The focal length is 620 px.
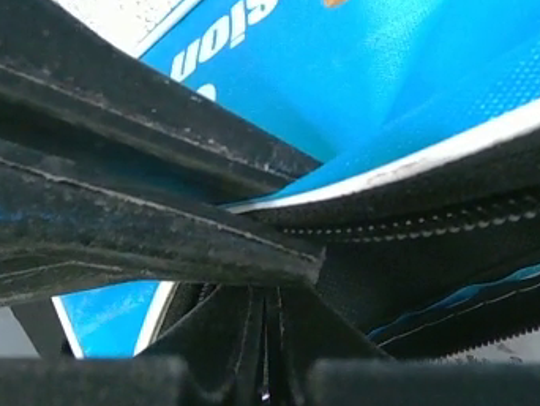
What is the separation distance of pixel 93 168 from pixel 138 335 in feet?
0.190

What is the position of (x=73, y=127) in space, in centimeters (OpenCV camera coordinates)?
(-2.2, -0.8, 6.8)

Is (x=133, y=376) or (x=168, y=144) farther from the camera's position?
(x=168, y=144)

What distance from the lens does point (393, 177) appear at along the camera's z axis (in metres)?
0.069

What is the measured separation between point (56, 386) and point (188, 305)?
0.080 metres

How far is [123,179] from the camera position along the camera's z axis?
0.072 meters

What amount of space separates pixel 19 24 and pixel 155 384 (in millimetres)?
45

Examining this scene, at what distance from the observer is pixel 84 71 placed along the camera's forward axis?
6.8 cm

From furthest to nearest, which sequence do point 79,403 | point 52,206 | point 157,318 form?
point 157,318, point 52,206, point 79,403

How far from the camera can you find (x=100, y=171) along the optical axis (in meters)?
0.076

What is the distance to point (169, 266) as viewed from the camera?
78 millimetres

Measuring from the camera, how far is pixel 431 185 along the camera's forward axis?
69 millimetres

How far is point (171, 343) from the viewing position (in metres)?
0.087

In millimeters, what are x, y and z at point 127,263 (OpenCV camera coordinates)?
(-17, 7, 74)

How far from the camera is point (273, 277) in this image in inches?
3.38

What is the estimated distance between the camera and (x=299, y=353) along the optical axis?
83mm

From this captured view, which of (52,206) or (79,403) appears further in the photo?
(52,206)

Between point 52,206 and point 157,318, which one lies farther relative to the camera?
point 157,318

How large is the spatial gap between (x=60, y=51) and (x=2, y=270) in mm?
46

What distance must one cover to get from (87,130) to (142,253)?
16 mm

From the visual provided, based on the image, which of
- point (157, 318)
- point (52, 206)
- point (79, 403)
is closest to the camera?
point (79, 403)

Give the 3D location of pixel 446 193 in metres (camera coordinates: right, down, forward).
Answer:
(0.020, -0.001, 0.071)
